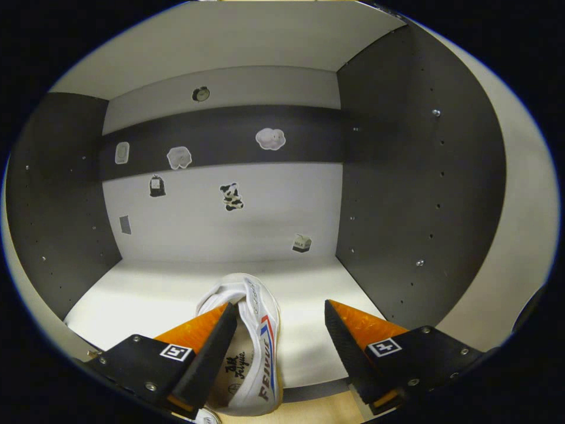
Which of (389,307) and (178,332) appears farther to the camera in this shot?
(389,307)

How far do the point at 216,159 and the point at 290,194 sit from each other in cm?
15.5

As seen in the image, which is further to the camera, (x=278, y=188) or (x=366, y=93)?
(x=278, y=188)

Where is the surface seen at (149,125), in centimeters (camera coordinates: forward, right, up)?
(25.9, -25.4, 19.4)

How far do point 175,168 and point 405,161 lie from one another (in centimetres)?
36.1

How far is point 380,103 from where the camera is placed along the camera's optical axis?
0.183 m

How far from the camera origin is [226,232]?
14.13 inches

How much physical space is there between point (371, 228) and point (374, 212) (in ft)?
0.093

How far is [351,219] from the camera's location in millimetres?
329

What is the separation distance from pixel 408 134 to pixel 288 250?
12.94 inches

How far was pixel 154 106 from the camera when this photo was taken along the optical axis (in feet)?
0.807

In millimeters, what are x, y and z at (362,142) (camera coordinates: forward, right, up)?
(255, 125, 123)

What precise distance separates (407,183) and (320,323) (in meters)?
0.230

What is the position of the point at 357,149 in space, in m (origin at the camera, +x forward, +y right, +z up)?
(0.276, 0.124, 0.116)

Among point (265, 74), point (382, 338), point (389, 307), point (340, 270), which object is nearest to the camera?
point (382, 338)

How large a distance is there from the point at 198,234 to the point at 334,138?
1.126 ft

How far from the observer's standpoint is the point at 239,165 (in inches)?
12.52

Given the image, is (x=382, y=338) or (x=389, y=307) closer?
(x=382, y=338)

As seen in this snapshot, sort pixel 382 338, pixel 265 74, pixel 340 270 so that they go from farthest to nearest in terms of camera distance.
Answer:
pixel 340 270, pixel 265 74, pixel 382 338

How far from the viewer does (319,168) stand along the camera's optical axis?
0.340 meters

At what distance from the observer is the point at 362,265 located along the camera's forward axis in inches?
11.26

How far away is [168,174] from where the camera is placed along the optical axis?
0.301m

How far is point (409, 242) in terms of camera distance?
0.173 m
